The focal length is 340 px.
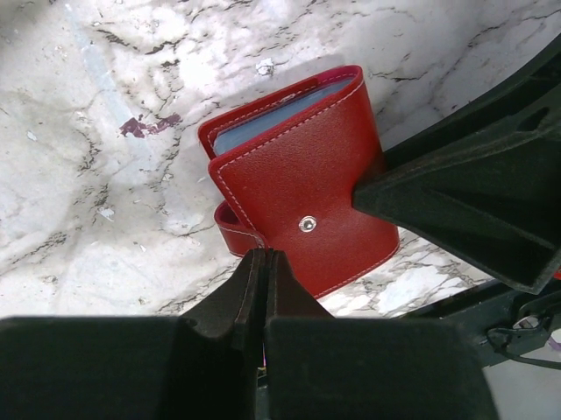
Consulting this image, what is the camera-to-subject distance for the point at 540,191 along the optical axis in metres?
0.115

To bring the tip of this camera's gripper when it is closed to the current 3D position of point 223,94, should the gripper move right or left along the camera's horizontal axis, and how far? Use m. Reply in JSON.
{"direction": "left", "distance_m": 0.019}

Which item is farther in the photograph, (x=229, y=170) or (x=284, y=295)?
(x=229, y=170)

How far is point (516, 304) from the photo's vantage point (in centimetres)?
30.6

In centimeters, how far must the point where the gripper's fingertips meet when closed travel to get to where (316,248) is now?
3.3

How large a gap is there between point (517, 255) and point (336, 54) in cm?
10.9

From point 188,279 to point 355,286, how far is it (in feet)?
0.378

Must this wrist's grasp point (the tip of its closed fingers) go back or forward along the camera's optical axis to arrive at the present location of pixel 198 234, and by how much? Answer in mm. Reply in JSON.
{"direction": "forward", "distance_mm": 35}

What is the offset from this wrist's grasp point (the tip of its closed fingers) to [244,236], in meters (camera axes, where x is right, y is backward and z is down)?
(-0.011, -0.009, -0.009)

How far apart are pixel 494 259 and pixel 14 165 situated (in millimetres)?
199

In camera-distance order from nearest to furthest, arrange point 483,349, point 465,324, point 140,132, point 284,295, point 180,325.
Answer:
point 180,325 < point 284,295 < point 140,132 < point 465,324 < point 483,349

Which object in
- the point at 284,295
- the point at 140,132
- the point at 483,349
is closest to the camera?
the point at 284,295

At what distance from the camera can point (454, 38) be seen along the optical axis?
0.511ft

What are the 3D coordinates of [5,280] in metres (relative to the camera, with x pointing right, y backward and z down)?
(-0.141, -0.173, 0.034)

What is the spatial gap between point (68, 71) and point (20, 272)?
4.25 inches

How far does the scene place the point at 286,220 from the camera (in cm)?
15.7

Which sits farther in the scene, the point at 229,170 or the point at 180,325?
the point at 229,170

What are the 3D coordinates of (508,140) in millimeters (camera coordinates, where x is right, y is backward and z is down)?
(69, -104, -23)

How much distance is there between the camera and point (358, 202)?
159 mm

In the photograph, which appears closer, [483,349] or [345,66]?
[345,66]

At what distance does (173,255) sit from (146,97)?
86 millimetres

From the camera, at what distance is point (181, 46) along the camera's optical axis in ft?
0.433

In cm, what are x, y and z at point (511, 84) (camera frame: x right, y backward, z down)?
(8.7, -13.0, -5.0)

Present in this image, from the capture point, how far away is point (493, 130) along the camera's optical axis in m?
0.113

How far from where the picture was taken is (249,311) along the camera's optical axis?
82 mm

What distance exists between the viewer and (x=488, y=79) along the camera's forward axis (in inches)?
6.77

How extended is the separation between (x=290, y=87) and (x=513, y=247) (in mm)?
109
